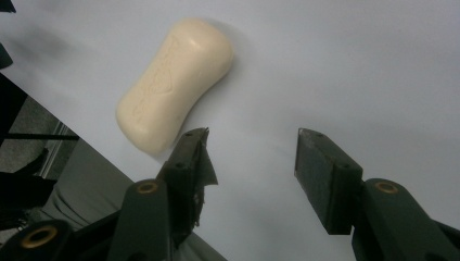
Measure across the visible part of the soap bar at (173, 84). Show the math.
True span ≈ 9.1 cm
Opposite edges: (130, 140), (216, 29)
Span in the image = sqrt((216 - 130)^2 + (140 - 29)^2) = 140 px
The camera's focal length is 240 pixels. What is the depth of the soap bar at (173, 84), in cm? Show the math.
Distance from the camera = focal length * true span / span in the image = 240 * 9.1 / 140 = 15.6 cm
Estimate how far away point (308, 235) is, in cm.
13.3
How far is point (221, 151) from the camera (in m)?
0.156
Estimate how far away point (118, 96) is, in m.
0.193
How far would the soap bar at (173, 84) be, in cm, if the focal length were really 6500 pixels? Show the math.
Distance from the camera = focal length * true span / span in the image = 6500 * 9.1 / 140 = 422.5 cm
